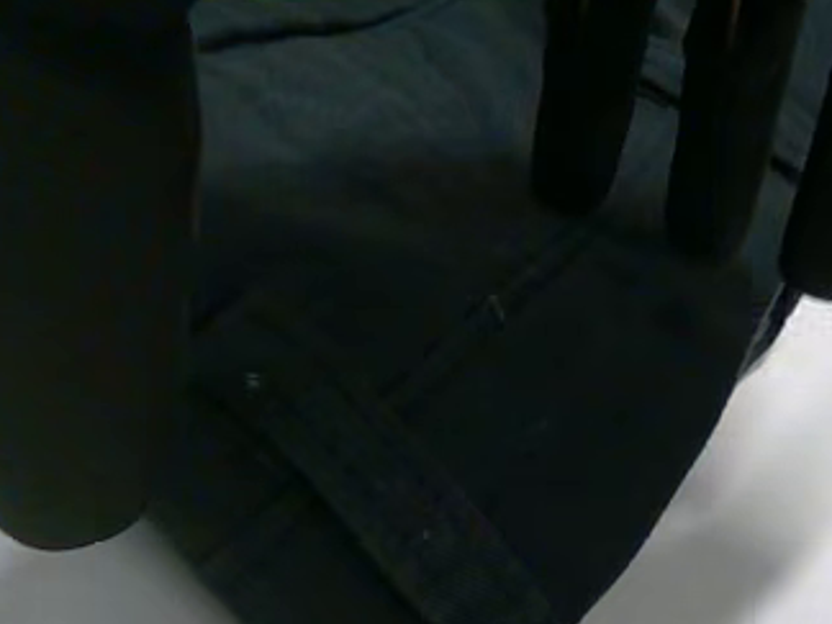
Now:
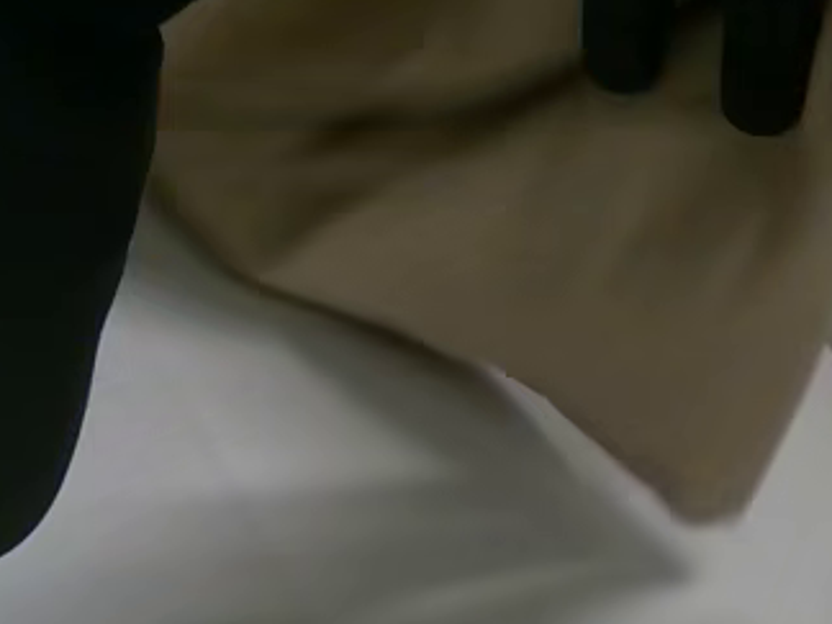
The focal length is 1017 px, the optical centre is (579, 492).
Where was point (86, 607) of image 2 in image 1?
out of view
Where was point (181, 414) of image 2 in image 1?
out of view
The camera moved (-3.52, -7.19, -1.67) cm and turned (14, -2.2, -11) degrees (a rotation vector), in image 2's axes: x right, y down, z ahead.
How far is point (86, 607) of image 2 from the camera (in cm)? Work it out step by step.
Match in image 1: out of view, so can't triangulate
Depth ≈ 17.1 cm
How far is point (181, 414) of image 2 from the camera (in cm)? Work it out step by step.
Match in image 1: out of view, so can't triangulate
Depth ≈ 21.8 cm
